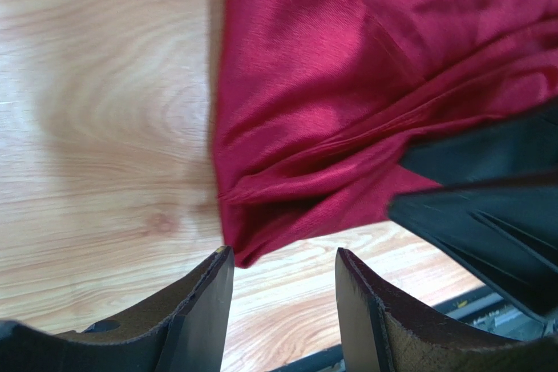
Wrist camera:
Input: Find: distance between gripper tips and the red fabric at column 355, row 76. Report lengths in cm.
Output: roughly 10.4 cm
